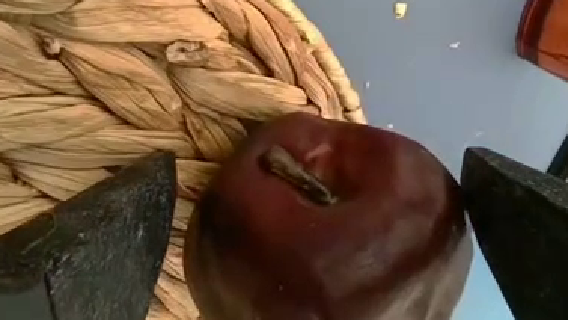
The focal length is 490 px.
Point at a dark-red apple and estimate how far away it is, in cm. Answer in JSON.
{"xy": [326, 237], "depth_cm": 9.0}
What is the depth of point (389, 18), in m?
0.159
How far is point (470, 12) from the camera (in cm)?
19.8
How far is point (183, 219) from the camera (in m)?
0.118
